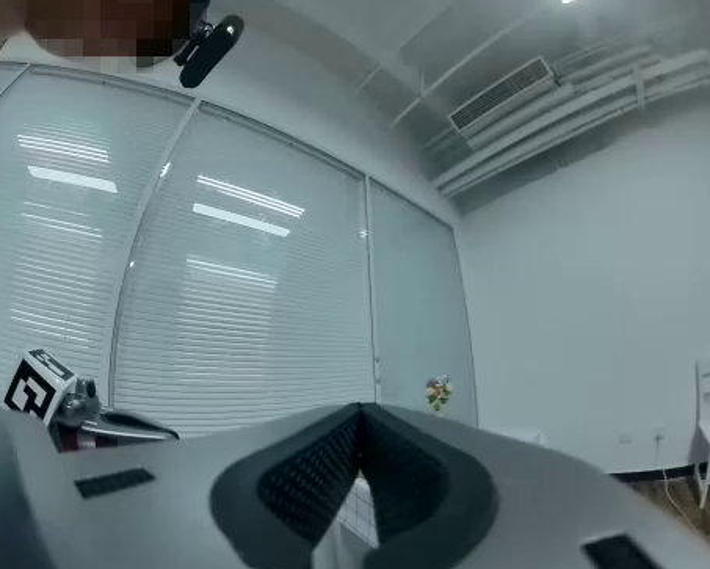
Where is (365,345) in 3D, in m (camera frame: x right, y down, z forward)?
(0.055, 0.311, 1.177)

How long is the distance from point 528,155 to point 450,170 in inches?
28.86

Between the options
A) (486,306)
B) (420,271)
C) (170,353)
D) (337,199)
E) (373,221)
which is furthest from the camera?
(486,306)

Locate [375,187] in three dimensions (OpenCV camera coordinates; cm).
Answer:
(14.2, -69.5, 161.9)

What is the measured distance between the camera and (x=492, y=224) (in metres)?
2.114

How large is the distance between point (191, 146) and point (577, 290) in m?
2.601

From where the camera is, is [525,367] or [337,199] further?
[525,367]

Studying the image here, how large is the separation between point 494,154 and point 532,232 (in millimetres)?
785

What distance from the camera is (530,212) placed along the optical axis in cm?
182.0

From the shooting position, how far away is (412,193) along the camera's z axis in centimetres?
189.1

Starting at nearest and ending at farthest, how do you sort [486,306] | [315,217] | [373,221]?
1. [315,217]
2. [373,221]
3. [486,306]

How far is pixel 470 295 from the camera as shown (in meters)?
2.027

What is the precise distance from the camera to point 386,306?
1350 mm

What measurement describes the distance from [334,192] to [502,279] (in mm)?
1663

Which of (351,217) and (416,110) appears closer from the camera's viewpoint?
(351,217)

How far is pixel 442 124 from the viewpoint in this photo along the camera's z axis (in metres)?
2.160

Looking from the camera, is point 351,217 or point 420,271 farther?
point 420,271

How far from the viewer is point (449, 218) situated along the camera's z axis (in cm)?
220.1

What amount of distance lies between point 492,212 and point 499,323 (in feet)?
3.678

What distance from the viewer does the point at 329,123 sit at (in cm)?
150.8

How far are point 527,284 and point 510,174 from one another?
1.169 metres

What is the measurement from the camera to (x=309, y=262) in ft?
3.630

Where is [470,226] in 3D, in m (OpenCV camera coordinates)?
(1.226, -0.620, 2.316)
